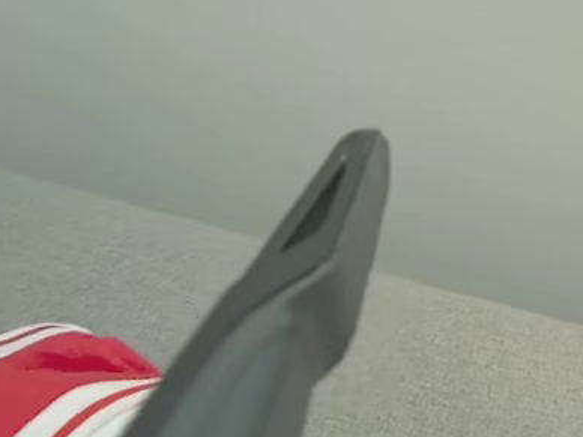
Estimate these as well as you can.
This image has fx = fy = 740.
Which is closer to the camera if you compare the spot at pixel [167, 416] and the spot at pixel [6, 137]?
spot at pixel [167, 416]
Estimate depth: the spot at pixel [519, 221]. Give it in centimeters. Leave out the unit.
60.1
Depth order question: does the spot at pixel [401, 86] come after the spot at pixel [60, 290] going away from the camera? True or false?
true
